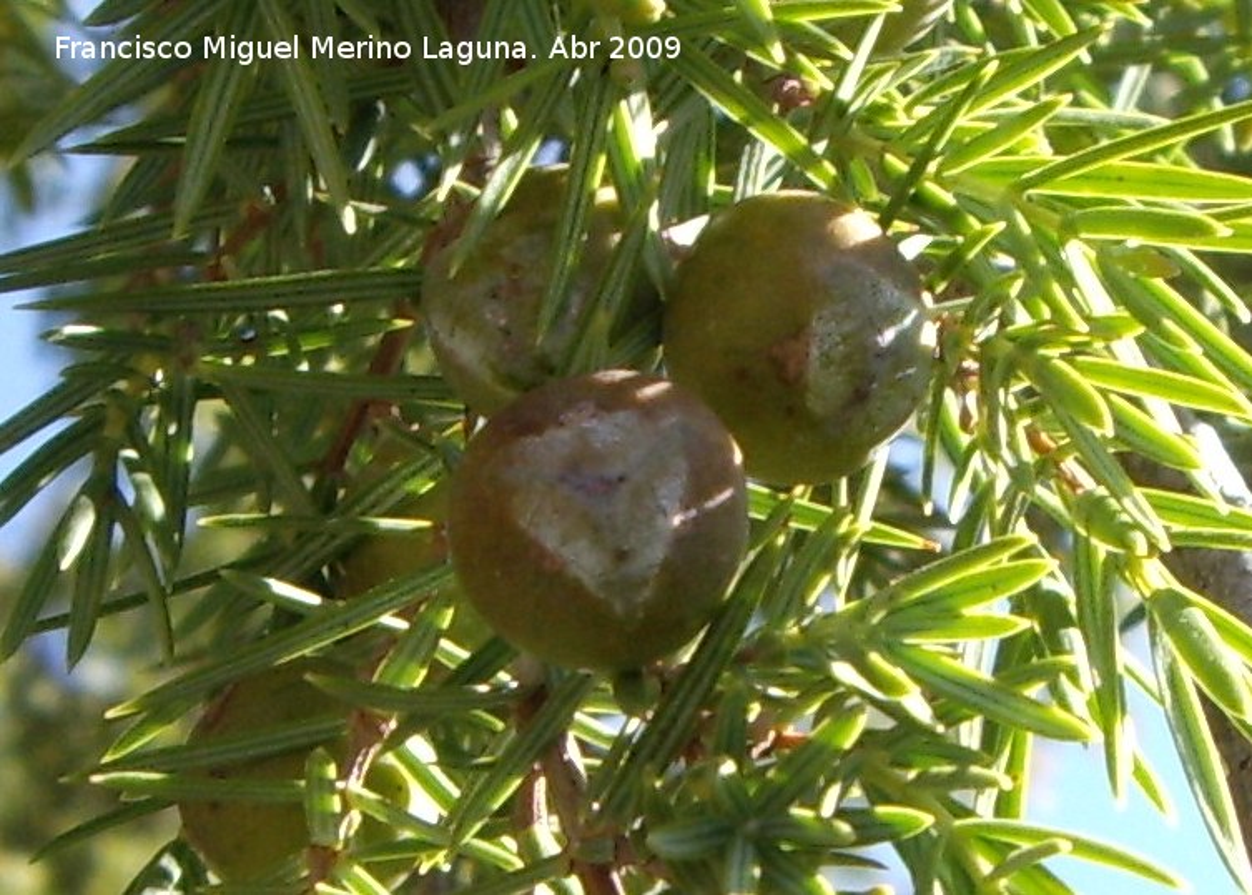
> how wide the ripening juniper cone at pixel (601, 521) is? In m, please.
~0.011 m
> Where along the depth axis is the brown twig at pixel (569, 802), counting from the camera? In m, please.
~0.126 m
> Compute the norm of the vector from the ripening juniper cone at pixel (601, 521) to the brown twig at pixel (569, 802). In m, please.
~0.014 m
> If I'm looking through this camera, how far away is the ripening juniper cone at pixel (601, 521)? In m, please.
~0.117 m
